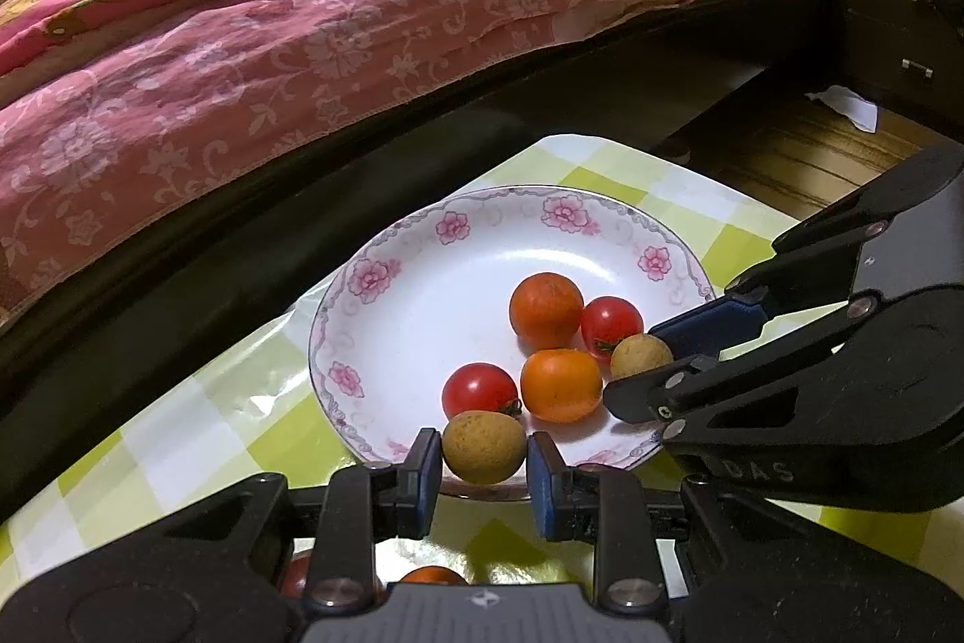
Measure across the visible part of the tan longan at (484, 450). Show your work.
Real span ≈ 2.2 cm
Opposite edges: (484, 410), (484, 485)
Span in the image = 485 − 410 = 75 px
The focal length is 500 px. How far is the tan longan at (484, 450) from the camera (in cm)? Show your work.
Distance = focal length × real span ÷ span in the image = 500 × 2.2 ÷ 75 = 14.7 cm
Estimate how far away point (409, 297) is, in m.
0.262
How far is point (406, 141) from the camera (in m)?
0.309
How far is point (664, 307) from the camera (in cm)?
22.8
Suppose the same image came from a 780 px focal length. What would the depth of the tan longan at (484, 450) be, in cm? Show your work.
Distance = focal length × real span ÷ span in the image = 780 × 2.2 ÷ 75 = 22.9 cm
